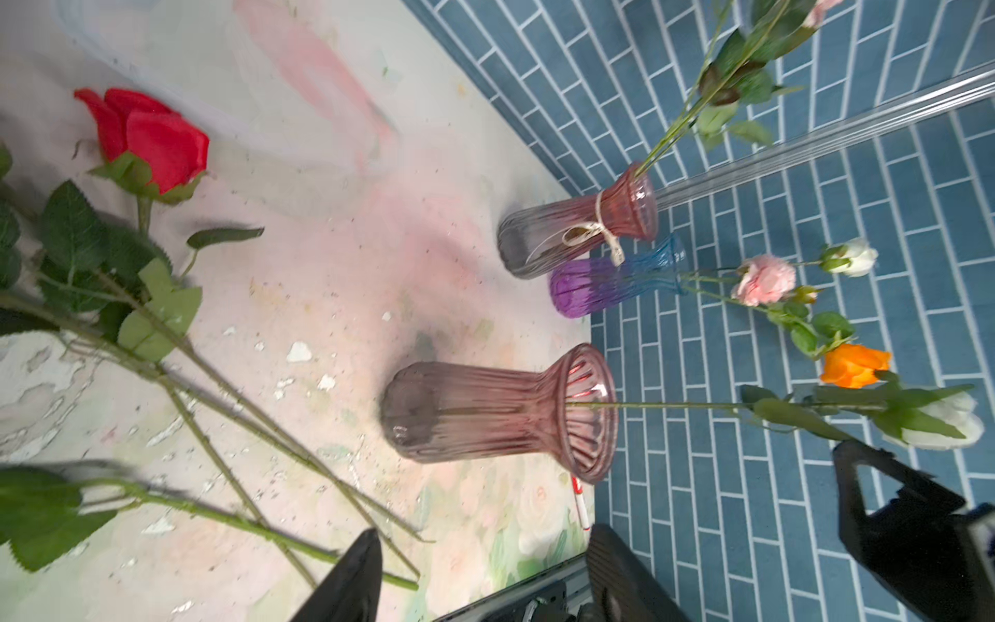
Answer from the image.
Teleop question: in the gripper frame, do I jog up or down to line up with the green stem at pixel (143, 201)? up
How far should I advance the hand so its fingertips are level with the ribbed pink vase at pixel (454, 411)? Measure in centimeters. 19.3 cm
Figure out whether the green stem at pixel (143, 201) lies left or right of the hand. left
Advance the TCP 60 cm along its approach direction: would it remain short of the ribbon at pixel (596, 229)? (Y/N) N
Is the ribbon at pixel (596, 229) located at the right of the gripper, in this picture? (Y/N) Y
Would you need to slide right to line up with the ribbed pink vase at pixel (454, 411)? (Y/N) N
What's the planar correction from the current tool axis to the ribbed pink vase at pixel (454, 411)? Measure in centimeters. left by 2.4 cm, then down by 10.7 cm
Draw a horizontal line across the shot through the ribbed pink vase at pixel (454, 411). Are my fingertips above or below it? below
